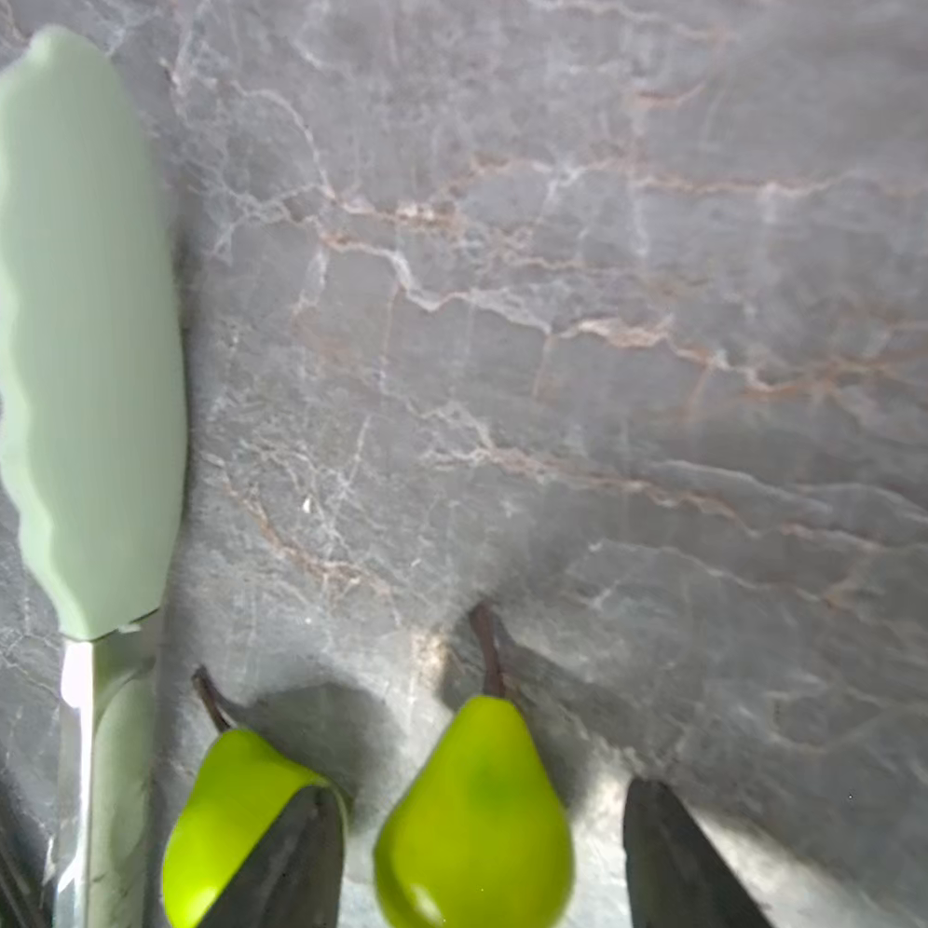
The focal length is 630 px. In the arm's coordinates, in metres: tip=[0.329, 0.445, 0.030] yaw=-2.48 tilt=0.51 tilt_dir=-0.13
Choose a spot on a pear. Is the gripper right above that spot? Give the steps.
Pear: at (476, 839)
Going straight down, the gripper lands at: (485, 816)
Error right in the picture ≈ 0.001 m
Error up in the picture ≈ 0.001 m
Picture right, in the arm's axes = (cos(yaw), sin(yaw)) = (cos(-2.48), sin(-2.48)) = (-0.789, -0.614)
Picture up, in the arm's axes = (-sin(yaw), cos(yaw)) = (0.614, -0.789)
Move = error right * picture right + error up * picture up = 0.001 * (-0.789, -0.614) + 0.001 * (0.614, -0.789) = (0.000, -0.001) m
New position = tip + move = (0.329, 0.445) + (0.000, -0.001) = (0.329, 0.444) m
Length of the move = sqrt(0.000^2 + (-0.001)^2) = 0.001 m
Lined up (within 0.02 m)? 0.001 < 0.02, so yes
